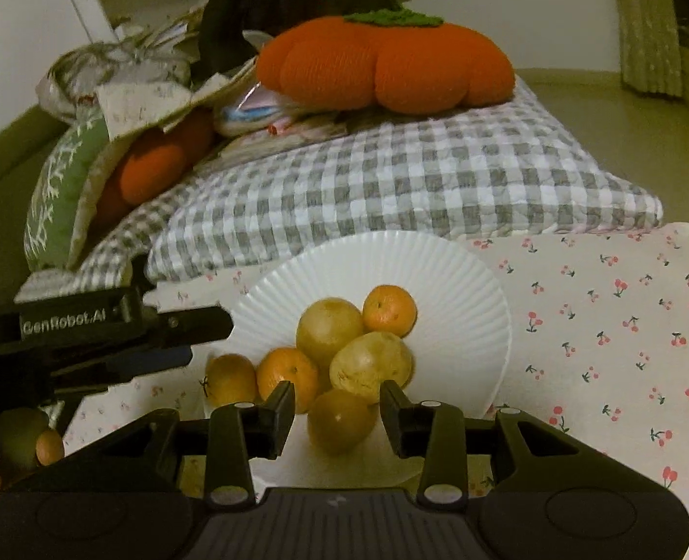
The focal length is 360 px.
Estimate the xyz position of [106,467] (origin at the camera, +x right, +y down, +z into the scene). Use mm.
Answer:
(-47, 36, 53)

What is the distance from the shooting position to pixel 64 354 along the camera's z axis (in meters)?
0.11

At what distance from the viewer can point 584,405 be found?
0.18 m

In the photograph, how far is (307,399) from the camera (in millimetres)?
211

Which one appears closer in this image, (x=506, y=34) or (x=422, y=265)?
(x=422, y=265)

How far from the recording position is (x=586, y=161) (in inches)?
11.45

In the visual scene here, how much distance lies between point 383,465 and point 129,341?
127mm

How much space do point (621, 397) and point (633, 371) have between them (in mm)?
24

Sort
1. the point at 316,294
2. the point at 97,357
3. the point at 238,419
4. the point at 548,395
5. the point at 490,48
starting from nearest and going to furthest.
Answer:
the point at 238,419
the point at 97,357
the point at 548,395
the point at 316,294
the point at 490,48

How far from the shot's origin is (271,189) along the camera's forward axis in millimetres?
392

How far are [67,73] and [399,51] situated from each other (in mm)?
973

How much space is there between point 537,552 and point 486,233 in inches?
12.40

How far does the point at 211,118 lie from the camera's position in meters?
0.61

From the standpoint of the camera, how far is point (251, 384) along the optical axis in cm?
21.2

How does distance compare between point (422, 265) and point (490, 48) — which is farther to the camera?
point (490, 48)

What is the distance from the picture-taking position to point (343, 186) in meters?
0.36

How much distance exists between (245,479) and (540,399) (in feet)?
0.67

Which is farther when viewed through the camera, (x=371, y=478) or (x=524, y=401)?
(x=524, y=401)

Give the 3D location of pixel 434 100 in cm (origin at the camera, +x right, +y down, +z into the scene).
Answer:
(10.5, -21.0, 37.7)

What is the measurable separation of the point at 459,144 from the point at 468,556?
359 mm

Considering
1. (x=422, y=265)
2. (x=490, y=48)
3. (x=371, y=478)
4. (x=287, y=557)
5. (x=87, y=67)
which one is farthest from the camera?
(x=87, y=67)

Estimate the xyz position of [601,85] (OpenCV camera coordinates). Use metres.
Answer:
(1.538, -1.200, 1.526)

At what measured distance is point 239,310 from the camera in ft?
0.95
